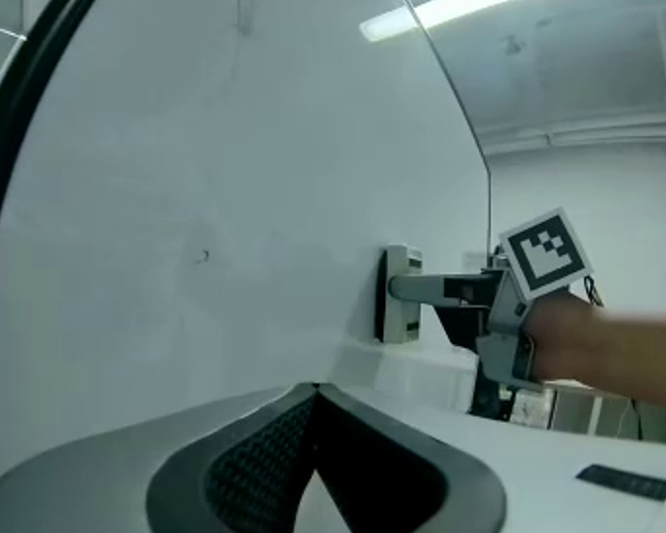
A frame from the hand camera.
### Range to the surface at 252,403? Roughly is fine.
9 centimetres

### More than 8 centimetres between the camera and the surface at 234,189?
yes

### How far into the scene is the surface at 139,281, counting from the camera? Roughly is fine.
13 centimetres

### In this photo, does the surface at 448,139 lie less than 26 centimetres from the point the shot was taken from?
no

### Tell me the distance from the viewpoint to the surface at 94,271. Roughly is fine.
11 centimetres

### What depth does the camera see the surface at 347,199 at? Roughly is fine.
28 centimetres

